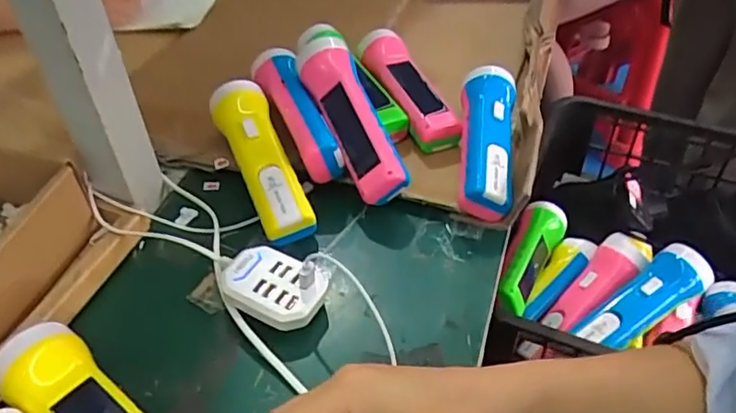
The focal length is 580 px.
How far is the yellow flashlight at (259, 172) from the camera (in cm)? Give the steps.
Edge pixels: (227, 82), (299, 240)
Real size: about 15.4 cm
Size in pixels = sqrt((299 - 227)^2 + (240 - 82)^2) = 174 px
Distance from the camera = focal length * real size / size in pixels = 580 * 15.4 / 174 = 51.3 cm
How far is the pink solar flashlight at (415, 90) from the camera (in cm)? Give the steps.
Edge pixels: (370, 31), (449, 148)
Real size: about 14.3 cm
Size in pixels = sqrt((449 - 370)^2 + (148 - 31)^2) = 141 px
Distance from the camera = focal length * real size / size in pixels = 580 * 14.3 / 141 = 58.8 cm
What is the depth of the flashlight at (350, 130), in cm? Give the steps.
Edge pixels: (312, 40), (392, 198)
Real size: about 16.1 cm
Size in pixels = sqrt((392 - 312)^2 + (198 - 40)^2) = 177 px
Distance from the camera = focal length * real size / size in pixels = 580 * 16.1 / 177 = 52.8 cm
